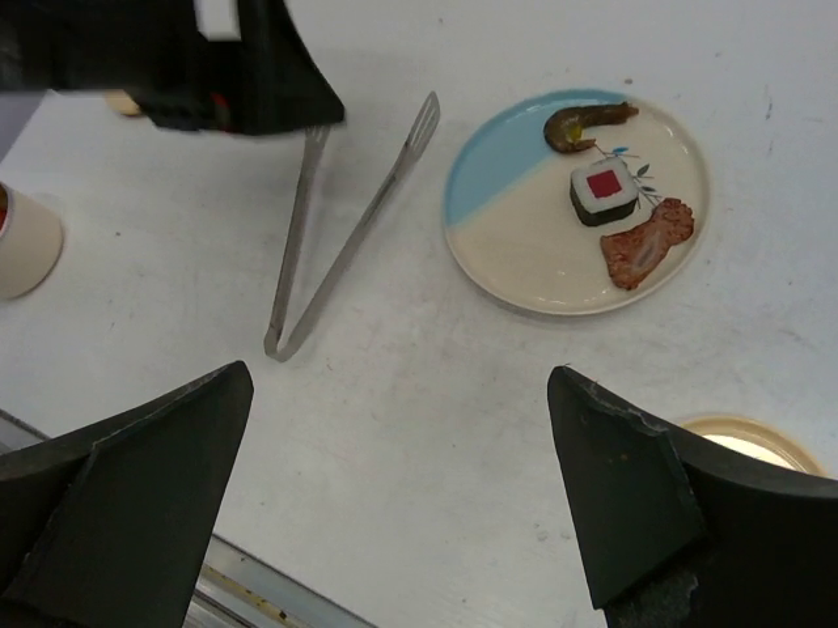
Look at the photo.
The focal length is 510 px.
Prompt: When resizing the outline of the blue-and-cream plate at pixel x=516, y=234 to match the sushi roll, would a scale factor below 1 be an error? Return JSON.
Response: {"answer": "no"}

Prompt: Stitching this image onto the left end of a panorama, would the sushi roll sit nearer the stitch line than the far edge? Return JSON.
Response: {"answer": "yes"}

